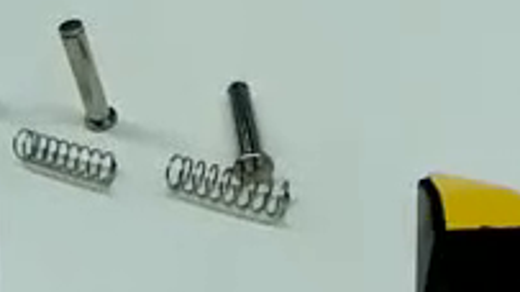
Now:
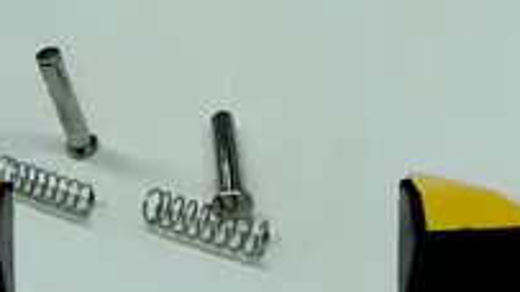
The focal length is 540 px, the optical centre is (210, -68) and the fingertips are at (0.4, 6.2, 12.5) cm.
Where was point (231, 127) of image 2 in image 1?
[247, 97]
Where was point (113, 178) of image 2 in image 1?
[134, 147]
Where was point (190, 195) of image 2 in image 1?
[212, 160]
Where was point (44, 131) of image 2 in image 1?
[64, 105]
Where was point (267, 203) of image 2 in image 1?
[287, 166]
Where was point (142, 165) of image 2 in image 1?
[161, 134]
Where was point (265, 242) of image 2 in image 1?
[286, 202]
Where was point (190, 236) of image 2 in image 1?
[212, 200]
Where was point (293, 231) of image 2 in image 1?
[312, 194]
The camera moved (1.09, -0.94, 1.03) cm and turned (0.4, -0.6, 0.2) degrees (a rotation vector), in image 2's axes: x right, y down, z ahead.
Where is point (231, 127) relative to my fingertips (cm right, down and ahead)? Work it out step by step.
Same point in image 1: (247, 97)
Lens distortion: too large to triangulate
Estimated depth ≈ 23.6 cm
Right of the camera ≈ 1.0 cm
Down from the camera ≈ 8.9 cm
From the fingertips = (right, down, depth) - fingertips = (1.0, 8.9, 23.6) - (0.4, 6.2, 12.5) = (0.6, 2.7, 11.1) cm
Between the fingers? no
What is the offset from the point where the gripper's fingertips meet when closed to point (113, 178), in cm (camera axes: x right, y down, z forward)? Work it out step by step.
Same point in image 1: (134, 147)
Lens distortion: too large to triangulate
Estimated depth ≈ 22.7 cm
Right of the camera ≈ -4.4 cm
Down from the camera ≈ 11.3 cm
From the fingertips = (right, down, depth) - fingertips = (-4.4, 11.3, 22.7) - (0.4, 6.2, 12.5) = (-4.8, 5.1, 10.2) cm
Between the fingers? no
